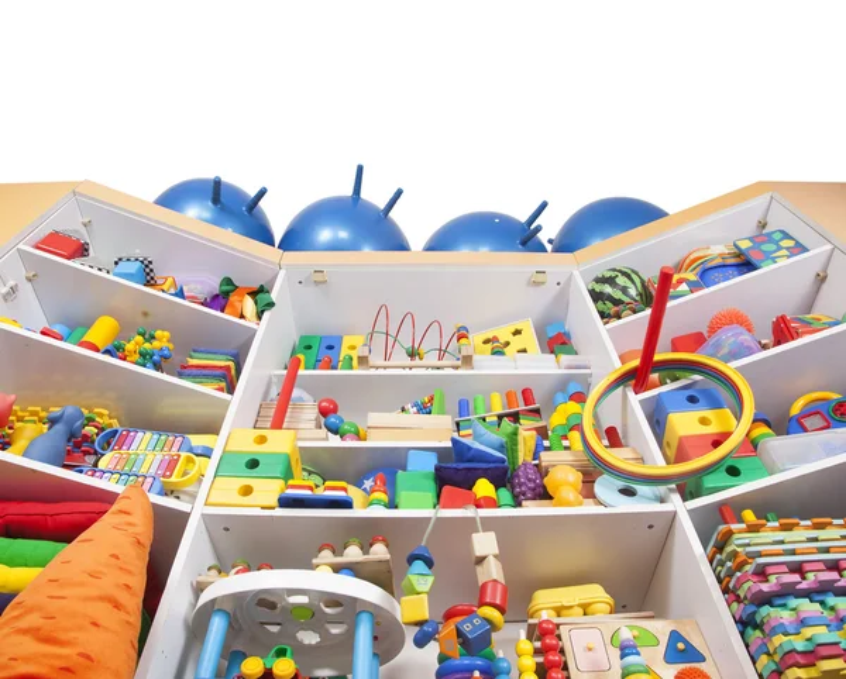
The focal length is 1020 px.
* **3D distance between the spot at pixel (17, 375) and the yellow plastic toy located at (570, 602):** 129 cm
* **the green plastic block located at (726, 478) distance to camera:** 195 cm
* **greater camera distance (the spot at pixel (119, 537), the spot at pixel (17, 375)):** the spot at pixel (17, 375)
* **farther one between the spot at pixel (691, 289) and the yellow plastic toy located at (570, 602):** the spot at pixel (691, 289)
